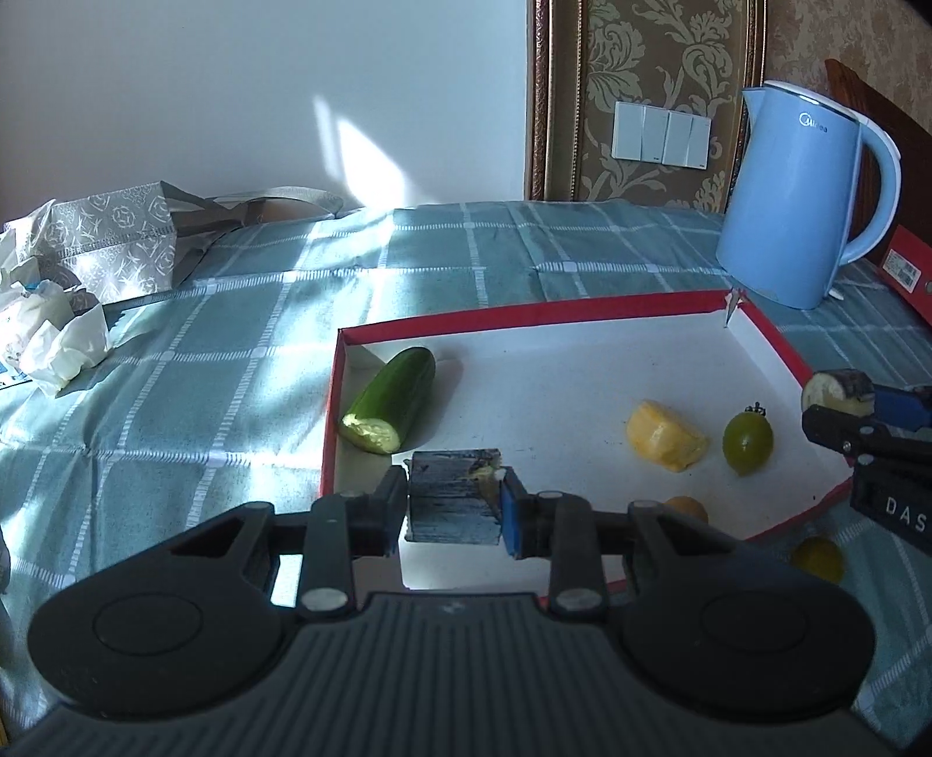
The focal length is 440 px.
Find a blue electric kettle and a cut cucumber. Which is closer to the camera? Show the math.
Blue electric kettle: at (798, 198), depth: about 30.8 cm
Cut cucumber: at (390, 402), depth: about 23.1 cm
Compare the depths: 23.1 < 30.8
Closer to the camera: cut cucumber
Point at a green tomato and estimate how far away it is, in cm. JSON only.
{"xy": [748, 441], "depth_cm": 20.1}
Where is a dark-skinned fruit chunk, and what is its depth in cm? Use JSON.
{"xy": [451, 495], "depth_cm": 13.0}
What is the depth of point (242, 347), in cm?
32.3
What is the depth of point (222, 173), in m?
0.607
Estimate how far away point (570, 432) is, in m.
0.246
